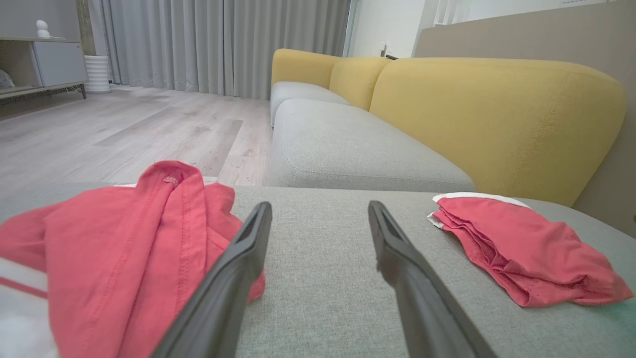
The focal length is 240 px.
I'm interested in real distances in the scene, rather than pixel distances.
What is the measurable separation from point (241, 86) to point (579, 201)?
3.433 meters

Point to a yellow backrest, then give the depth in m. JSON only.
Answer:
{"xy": [497, 114], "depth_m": 0.693}

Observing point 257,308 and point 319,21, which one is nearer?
point 257,308

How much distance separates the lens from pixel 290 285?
0.205 meters

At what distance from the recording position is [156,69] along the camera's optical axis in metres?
2.955

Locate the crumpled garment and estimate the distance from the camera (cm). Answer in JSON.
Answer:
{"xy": [124, 238], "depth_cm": 15.5}

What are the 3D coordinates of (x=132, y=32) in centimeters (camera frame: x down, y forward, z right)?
(-186.2, 273.8, -218.2)

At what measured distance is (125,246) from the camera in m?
0.151

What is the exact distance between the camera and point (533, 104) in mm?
600

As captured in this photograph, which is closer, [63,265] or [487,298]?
[63,265]

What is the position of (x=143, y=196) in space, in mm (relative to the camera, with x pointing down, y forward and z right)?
(5, 182, -133)

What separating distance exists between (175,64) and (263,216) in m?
3.716

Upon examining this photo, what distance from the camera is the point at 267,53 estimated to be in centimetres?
312.3

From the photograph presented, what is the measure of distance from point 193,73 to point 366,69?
8.137 ft

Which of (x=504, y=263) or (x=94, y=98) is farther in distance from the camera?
(x=94, y=98)

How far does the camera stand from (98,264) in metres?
0.140

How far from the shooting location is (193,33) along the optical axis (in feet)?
9.408

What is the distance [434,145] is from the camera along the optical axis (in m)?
0.939

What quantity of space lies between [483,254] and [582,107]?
0.607 metres
